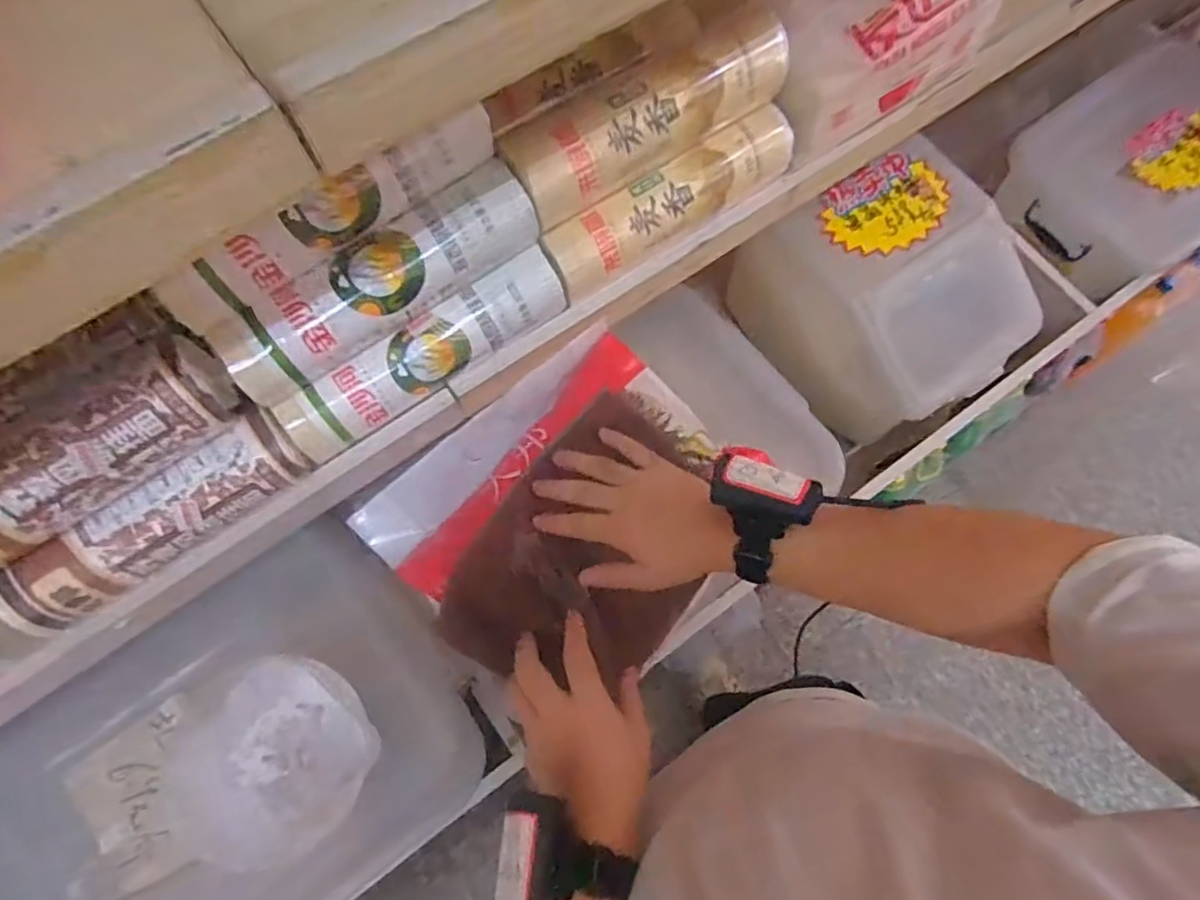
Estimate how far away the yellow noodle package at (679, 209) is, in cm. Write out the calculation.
Opposite edges: (556, 271), (791, 130)
Real size ≈ 23.1 cm
Size in pixels = √((791 − 556)² + (271 − 130)²) = 274 px
Focal length ≈ 620 px
Depth = focal length × real size ÷ size in pixels = 620 × 23.1 ÷ 274 = 52.3 cm
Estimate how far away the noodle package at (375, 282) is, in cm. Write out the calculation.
Opposite edges: (231, 376), (525, 192)
Real size ≈ 24.7 cm
Size in pixels = √((525 − 231)² + (376 − 192)²) = 347 px
Depth = focal length × real size ÷ size in pixels = 620 × 24.7 ÷ 347 = 44.1 cm
